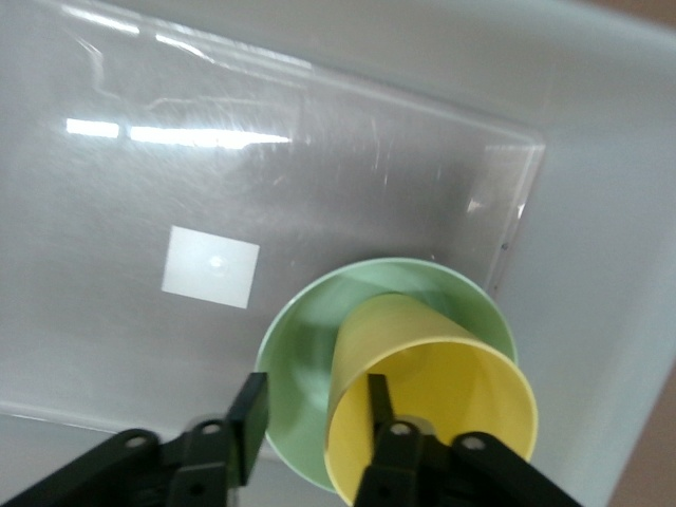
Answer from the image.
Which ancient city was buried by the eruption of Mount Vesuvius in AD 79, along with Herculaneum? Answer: Pompeii
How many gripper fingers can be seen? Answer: Two gripper fingers can be seen.
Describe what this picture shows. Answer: A black gripper is reaching over a yellow cup tilted inside a light green bowl, in a pale plastic bin with a white square on its bottom.
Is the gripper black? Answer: Yes, it is.
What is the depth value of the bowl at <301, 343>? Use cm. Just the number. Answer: 21.4
